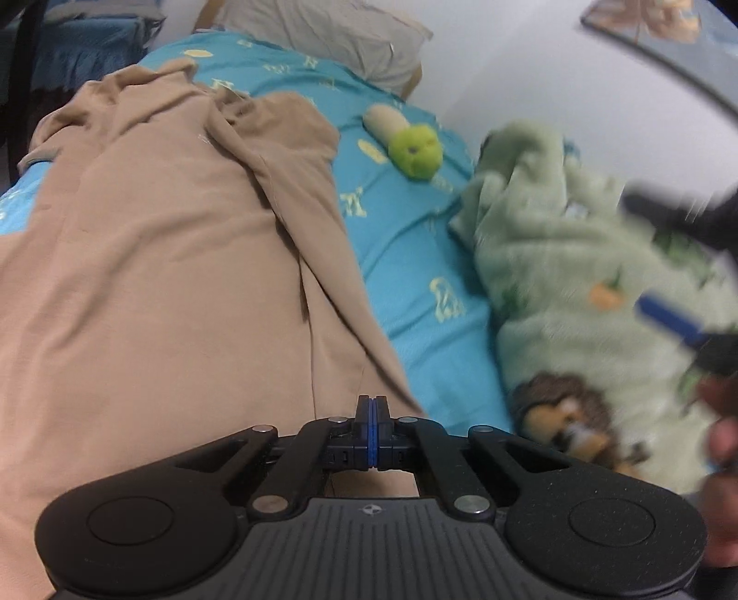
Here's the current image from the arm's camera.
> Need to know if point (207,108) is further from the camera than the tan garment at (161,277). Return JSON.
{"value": true}
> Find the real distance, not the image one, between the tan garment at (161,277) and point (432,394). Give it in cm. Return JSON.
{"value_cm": 22.1}
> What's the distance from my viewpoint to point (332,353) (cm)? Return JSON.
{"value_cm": 23.0}
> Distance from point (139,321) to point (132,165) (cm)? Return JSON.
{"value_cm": 14.9}
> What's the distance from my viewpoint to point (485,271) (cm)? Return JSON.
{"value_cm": 42.1}
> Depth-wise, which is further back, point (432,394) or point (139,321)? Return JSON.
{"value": "point (432,394)"}
